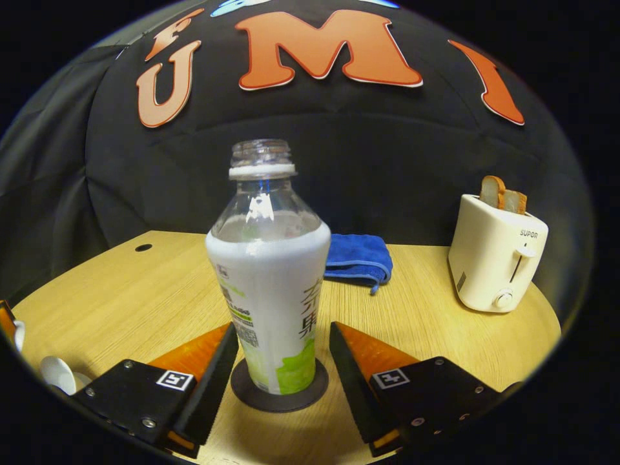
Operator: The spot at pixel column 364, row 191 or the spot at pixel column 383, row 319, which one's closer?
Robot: spot at pixel column 383, row 319
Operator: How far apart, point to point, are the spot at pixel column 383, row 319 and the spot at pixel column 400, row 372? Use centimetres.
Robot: 18.9
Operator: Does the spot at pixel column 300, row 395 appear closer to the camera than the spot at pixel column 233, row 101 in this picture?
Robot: Yes
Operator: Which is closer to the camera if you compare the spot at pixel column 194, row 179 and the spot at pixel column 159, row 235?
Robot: spot at pixel column 194, row 179
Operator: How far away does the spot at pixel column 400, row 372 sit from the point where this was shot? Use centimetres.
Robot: 6.8
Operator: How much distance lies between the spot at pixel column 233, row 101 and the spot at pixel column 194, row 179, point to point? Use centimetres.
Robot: 23.8
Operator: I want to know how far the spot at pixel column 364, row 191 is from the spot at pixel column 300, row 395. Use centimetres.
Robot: 36.9
